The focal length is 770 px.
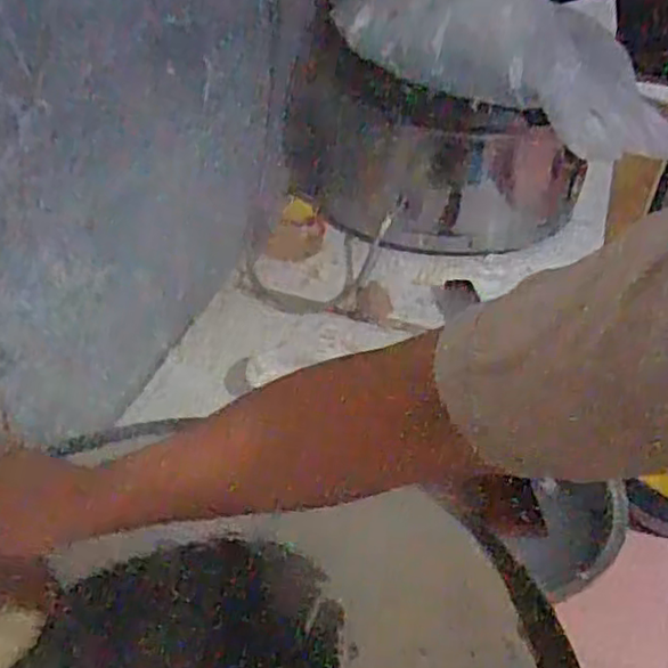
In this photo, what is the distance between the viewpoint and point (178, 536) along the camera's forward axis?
0.552 meters

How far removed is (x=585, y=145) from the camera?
51.55 inches

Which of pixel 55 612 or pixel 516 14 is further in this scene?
pixel 516 14

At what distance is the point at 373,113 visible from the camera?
4.200 ft

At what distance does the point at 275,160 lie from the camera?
4.327 ft

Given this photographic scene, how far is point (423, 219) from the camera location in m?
1.375

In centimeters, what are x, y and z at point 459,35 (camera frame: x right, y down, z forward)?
(19.4, -44.9, 122.4)

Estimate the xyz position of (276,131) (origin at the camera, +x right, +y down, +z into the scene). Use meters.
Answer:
(-0.091, -0.320, 1.286)

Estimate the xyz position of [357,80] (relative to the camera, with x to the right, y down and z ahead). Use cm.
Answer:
(3.9, -39.4, 126.4)

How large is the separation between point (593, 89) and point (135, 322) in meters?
0.792

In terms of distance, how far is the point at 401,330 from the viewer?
1.220 meters

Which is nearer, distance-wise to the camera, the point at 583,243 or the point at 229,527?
the point at 229,527

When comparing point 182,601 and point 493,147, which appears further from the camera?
point 493,147

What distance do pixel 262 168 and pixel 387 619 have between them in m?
0.933

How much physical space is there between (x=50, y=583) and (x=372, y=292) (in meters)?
0.850

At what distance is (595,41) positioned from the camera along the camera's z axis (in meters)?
1.224

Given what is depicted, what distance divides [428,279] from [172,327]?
0.450 m

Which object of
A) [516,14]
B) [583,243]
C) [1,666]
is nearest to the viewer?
[1,666]

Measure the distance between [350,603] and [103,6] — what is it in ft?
2.314

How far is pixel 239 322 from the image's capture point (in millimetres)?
1208

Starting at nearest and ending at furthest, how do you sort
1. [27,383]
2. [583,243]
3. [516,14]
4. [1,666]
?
[1,666]
[27,383]
[516,14]
[583,243]

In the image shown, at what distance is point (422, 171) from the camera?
1.329 meters

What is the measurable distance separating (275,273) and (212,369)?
21.3 centimetres
